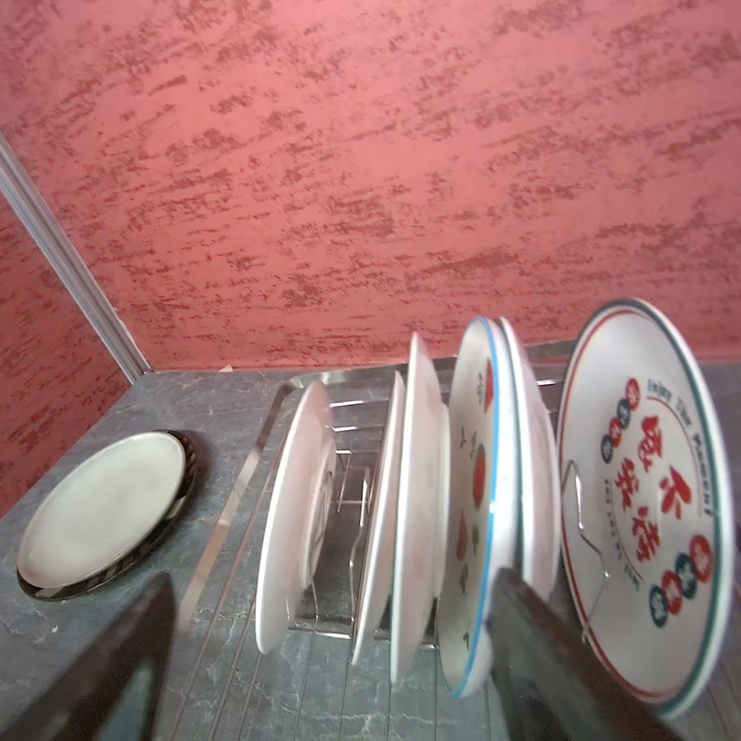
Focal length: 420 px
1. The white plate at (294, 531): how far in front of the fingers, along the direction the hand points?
5 in.
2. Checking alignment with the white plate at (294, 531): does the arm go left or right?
Looks like left.
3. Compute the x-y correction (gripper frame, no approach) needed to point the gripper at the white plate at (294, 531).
It's 1 in left and 4 in down in the gripper's frame.
